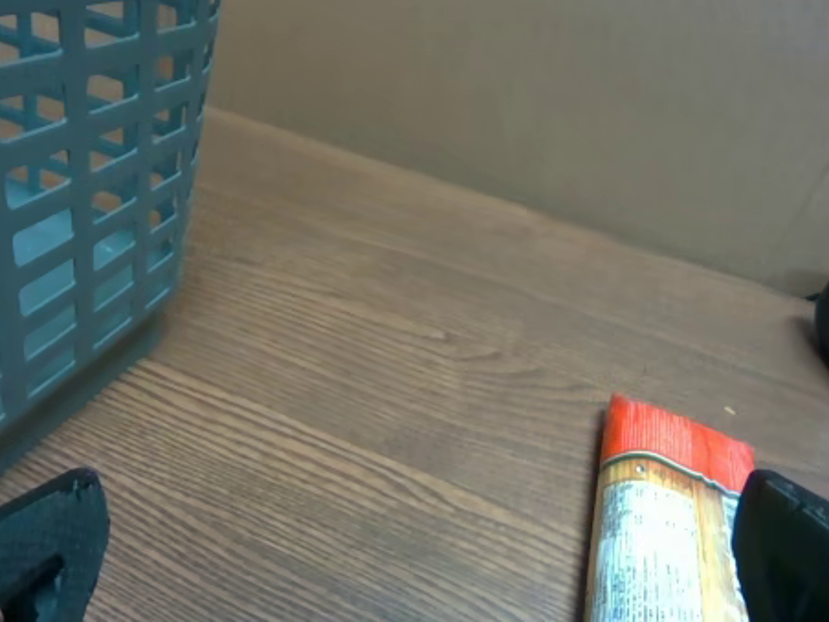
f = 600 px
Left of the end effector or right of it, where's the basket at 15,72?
left
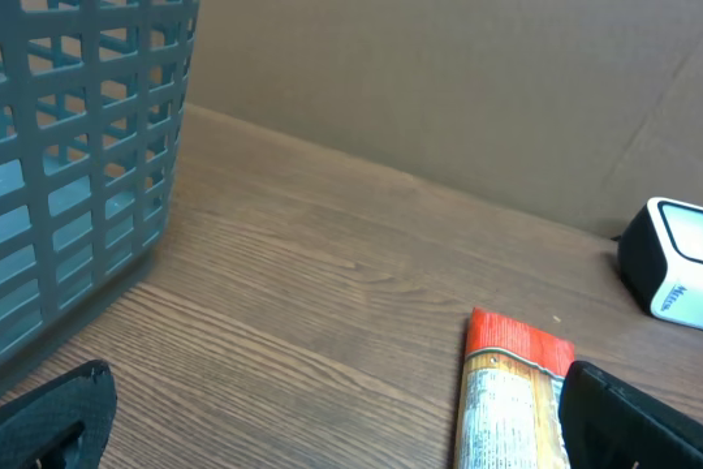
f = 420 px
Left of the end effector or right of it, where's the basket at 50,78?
left
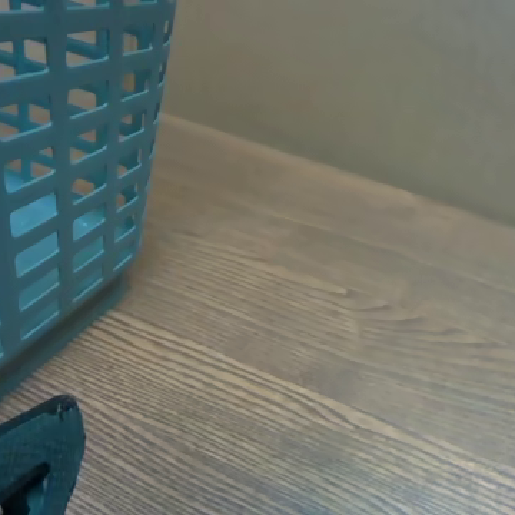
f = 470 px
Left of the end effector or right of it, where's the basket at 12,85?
left
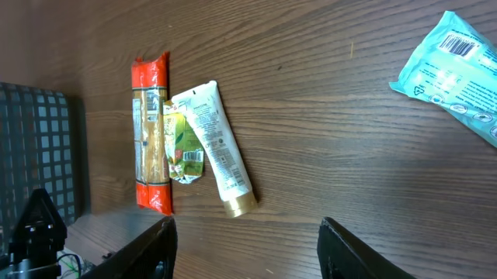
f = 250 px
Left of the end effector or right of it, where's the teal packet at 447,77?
right
